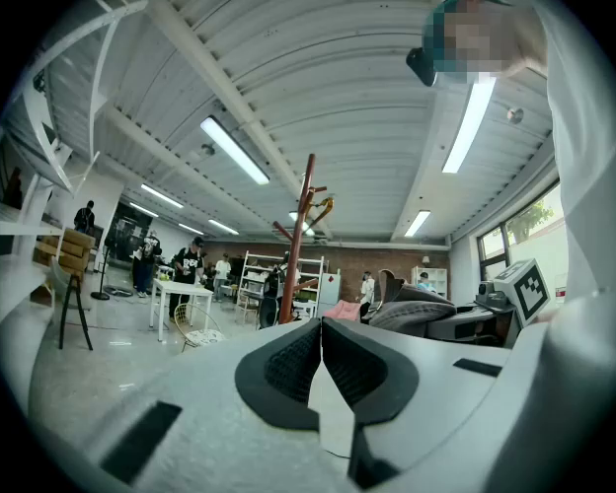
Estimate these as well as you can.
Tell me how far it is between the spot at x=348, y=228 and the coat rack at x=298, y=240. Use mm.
3685 mm.
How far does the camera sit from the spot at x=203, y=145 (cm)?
136.4 cm.
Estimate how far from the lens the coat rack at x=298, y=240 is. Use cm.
50.9 cm.
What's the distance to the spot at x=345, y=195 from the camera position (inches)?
103.9 in.
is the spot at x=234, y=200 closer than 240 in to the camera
Yes.
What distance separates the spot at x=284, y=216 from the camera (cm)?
388.6 cm.
